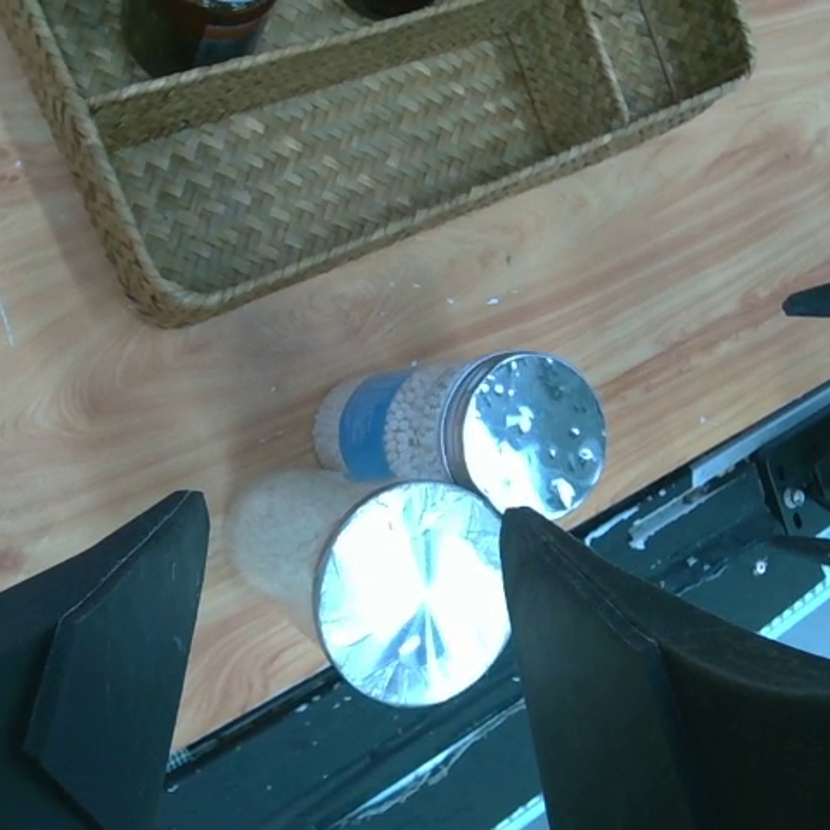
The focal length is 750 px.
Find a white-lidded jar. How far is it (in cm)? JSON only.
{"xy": [374, 557], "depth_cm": 21.8}
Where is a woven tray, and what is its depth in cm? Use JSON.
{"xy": [261, 165], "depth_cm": 36.3}
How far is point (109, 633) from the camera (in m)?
0.094
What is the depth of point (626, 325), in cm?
44.3
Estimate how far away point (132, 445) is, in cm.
34.2
